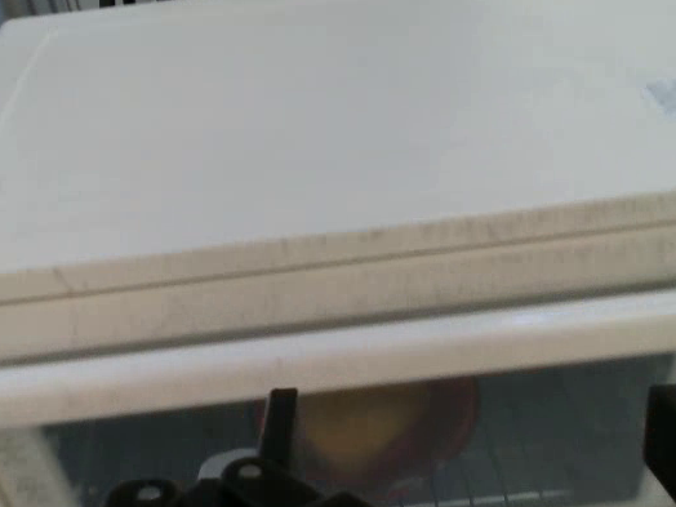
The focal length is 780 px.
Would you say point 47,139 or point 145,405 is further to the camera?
point 47,139

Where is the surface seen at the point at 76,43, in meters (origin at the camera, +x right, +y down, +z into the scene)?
(-0.179, -0.145, 0.542)

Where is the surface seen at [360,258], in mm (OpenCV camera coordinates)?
(10, 2, 345)

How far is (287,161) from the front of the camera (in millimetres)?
389

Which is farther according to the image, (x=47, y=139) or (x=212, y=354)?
(x=47, y=139)

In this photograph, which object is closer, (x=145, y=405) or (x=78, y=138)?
(x=145, y=405)

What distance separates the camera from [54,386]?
307mm

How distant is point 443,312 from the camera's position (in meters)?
0.362

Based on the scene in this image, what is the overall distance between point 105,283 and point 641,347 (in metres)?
0.228

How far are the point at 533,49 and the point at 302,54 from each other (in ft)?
0.452

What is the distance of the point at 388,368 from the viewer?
1.032 feet

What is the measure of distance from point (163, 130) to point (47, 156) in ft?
0.203

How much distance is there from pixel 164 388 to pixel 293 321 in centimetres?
7.3

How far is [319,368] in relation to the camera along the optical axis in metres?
0.312

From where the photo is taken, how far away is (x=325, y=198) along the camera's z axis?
360mm

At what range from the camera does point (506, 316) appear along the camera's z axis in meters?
0.318

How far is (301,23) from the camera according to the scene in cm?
52.6

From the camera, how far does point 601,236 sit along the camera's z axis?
34.7cm

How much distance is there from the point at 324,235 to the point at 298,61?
179 millimetres

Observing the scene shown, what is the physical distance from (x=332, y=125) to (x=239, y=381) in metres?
0.160

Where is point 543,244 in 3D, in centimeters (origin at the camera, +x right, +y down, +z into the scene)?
(9.1, -0.4, 34.7)
